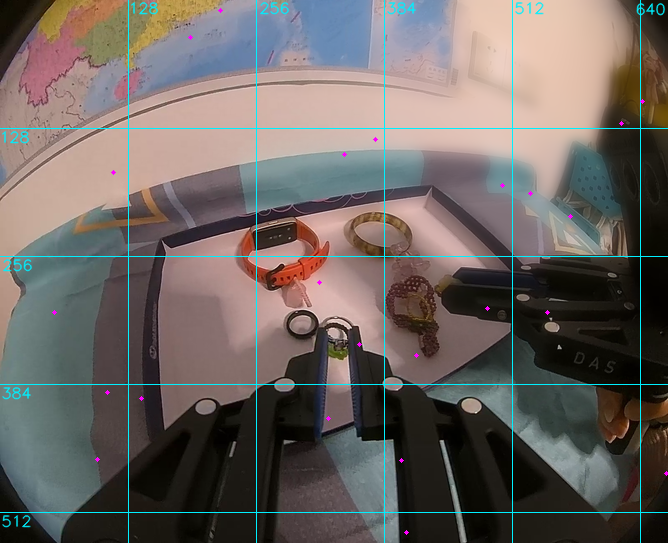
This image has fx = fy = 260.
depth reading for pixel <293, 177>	29 centimetres.
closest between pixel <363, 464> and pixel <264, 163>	Pixel <363, 464>.
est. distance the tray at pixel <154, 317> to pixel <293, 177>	22 centimetres.
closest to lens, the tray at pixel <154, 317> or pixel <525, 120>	The tray at pixel <154, 317>.
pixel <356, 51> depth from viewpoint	22 centimetres.
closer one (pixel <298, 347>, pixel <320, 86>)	Pixel <298, 347>.
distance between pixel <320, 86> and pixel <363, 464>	35 centimetres.
